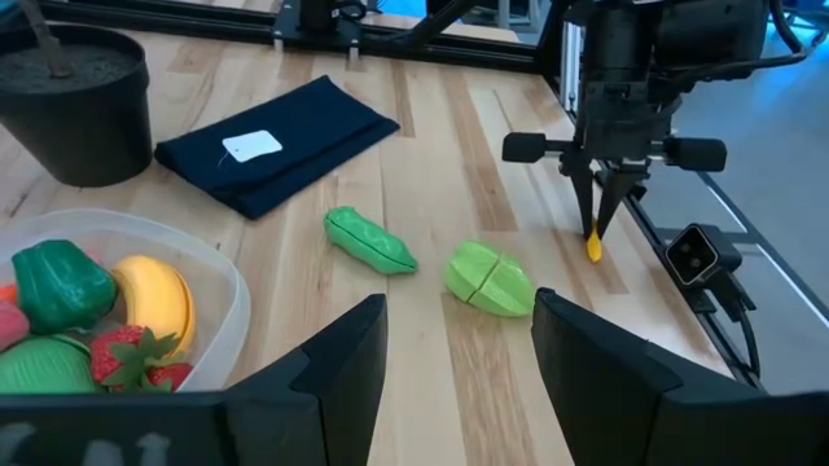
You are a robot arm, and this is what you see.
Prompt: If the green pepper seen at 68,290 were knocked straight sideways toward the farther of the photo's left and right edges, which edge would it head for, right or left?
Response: Right.

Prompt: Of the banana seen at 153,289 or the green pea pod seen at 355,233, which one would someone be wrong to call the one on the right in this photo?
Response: The banana.

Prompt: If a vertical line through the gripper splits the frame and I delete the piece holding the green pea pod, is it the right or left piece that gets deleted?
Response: Left.

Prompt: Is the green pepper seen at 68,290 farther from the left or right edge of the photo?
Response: Right.

